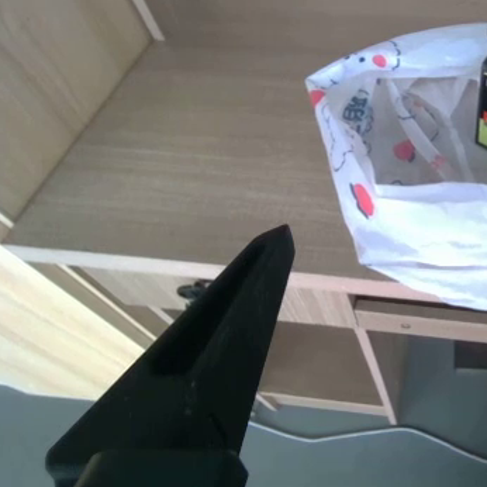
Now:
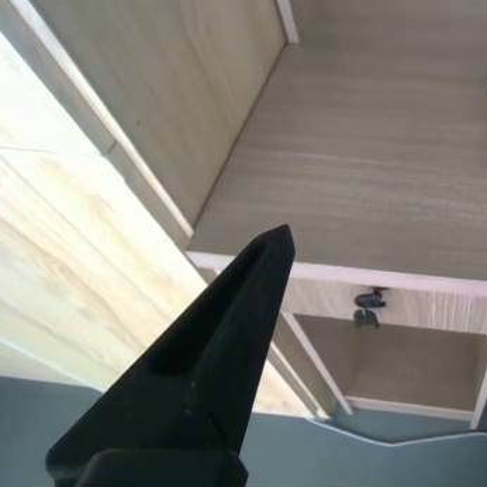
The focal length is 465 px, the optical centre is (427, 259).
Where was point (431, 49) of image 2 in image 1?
[292, 47]
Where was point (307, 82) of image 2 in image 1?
[163, 80]
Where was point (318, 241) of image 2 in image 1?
[134, 234]
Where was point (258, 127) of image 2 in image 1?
[103, 124]
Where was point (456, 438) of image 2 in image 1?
[377, 434]
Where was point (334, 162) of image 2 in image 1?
[168, 157]
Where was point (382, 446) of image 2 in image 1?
[302, 442]
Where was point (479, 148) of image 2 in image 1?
[313, 142]
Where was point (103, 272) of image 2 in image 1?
out of view
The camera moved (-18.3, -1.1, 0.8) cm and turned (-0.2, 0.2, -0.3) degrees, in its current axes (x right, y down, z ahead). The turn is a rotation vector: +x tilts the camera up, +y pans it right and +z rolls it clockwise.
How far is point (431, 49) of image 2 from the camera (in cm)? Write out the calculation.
Match in image 1: (292, 47)
Lens distortion: small
Corrected for the turn = (292, 47) rotated by (0.2, -0.2, 0.3) degrees = (291, 44)
Parallax in x = 291 − 431 = -140 px
Pixels from centre = 291 − 427 = -136 px
Depth = (focal length × move right − pixels from centre × move ahead) / parallax = (465 × (-18.3) − (-136) × 0.8) / (-140) = (-8509.5 − (-108.8)) / (-140) = -8400.7 / (-140) = 60.0 cm
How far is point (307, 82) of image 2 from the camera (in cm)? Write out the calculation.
Match in image 1: (163, 80)
Lens distortion: small
Corrected for the turn = (163, 80) rotated by (0.2, -0.2, 0.3) degrees = (161, 76)
Parallax in x = 161 − 307 = -146 px
Pixels from centre = 161 − 427 = -266 px
Depth = (focal length × move right − pixels from centre × move ahead) / parallax = (465 × (-18.3) − (-266) × 0.8) / (-146) = (-8509.5 − (-212.8)) / (-146) = -8296.7 / (-146) = 56.8 cm
